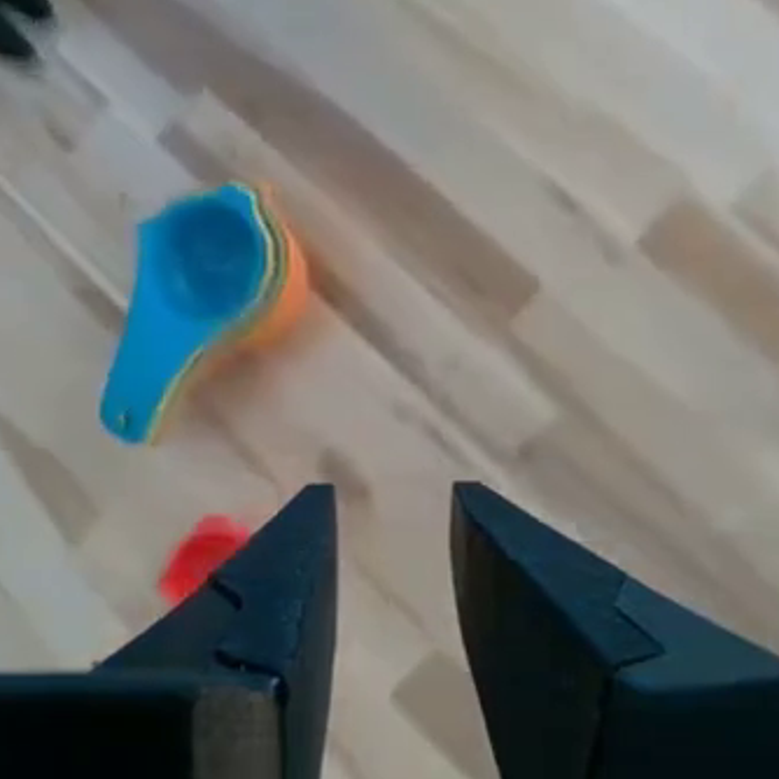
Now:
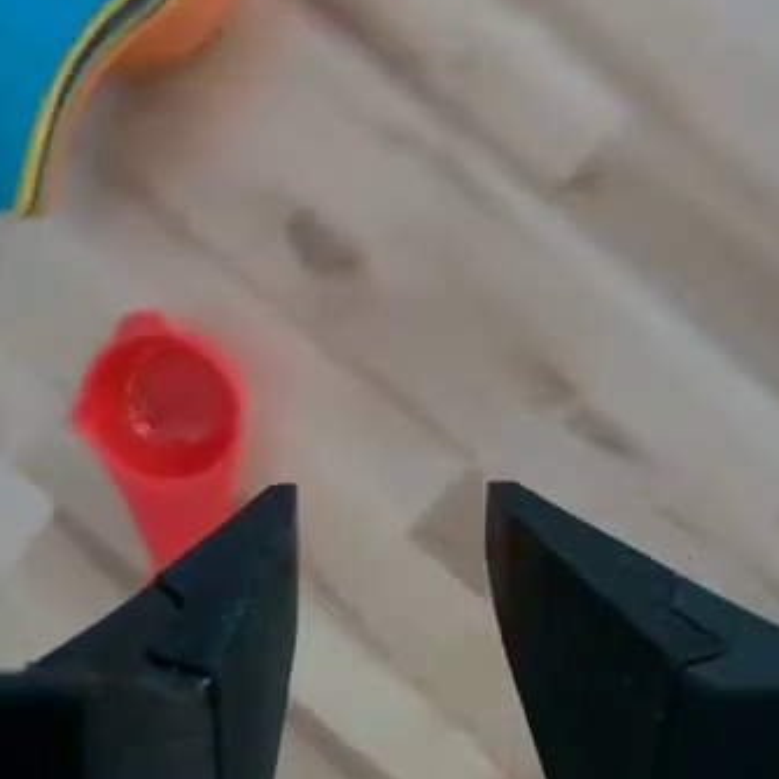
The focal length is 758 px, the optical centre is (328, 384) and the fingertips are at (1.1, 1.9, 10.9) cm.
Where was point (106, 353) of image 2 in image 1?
[187, 541]
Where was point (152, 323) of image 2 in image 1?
[222, 523]
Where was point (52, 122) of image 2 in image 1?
[177, 388]
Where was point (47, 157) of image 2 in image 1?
[170, 410]
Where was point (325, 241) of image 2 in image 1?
[346, 473]
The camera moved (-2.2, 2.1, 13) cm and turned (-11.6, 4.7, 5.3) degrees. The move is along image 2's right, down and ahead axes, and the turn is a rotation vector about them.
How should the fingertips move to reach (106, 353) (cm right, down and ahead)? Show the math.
In image 1: (187, 541)
Lens distortion: small
Corrected for the turn = (187, 541) rotated by (11.6, -4.7, -5.3) degrees = (134, 402)
Parallax in y = 402 - 353 = 49 px
Pixels from centre = 402 - 384 = 18 px
Depth = (focal length * move down - pixels from centre * move ahead) / parallax = (758 * 2.1 - 18 * 13) / 49 = (1591.8 - 234) / 49 = 1357.8 / 49 = 27.7 cm
Right of the camera = (x - centre x) * depth / focal length = (106 - 328) * 27.7 / 758 = -8.1 cm
Down from the camera = (y - centre y) * depth / focal length = (353 - 384) * 27.7 / 758 = -1.1 cm
From the fingertips = (right, down, depth) - fingertips = (-8.1, -1.1, 27.7) - (1.1, 1.9, 10.9) = (-9.2, -3.0, 16.8) cm
Between the fingers? no
